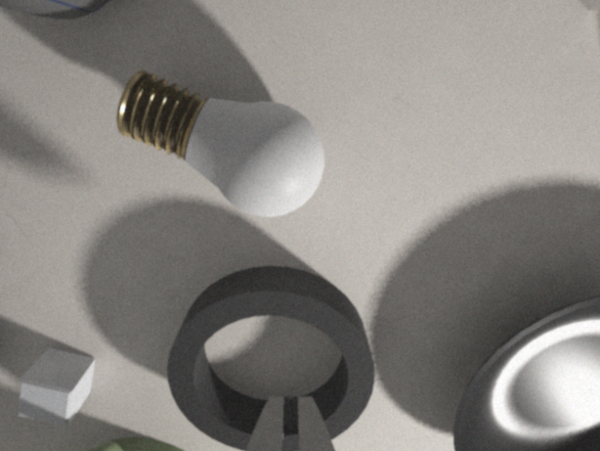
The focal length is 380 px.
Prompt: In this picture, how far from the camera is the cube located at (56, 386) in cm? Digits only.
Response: 18.5

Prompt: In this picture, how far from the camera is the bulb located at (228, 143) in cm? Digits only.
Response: 12.8

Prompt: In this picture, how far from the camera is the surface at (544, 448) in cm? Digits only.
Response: 22.8

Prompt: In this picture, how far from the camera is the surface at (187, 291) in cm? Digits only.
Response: 19.3

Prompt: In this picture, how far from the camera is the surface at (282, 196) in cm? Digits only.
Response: 13.2

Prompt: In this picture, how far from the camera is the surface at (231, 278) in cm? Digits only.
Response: 18.4

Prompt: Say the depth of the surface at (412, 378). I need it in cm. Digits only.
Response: 21.6

